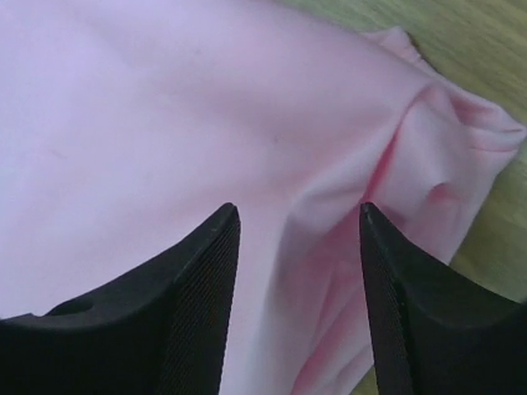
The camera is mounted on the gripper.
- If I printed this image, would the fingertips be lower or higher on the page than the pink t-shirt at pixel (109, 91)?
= lower
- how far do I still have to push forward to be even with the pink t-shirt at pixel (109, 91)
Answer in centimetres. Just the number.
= 6.1
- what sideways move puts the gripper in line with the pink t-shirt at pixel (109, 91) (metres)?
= left 0.075
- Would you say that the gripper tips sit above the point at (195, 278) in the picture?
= yes
